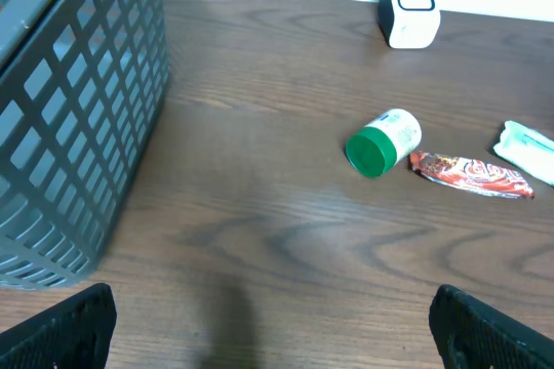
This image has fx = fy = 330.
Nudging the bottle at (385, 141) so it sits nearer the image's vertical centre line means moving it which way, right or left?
left
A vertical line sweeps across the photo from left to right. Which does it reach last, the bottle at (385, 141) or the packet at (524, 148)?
the packet
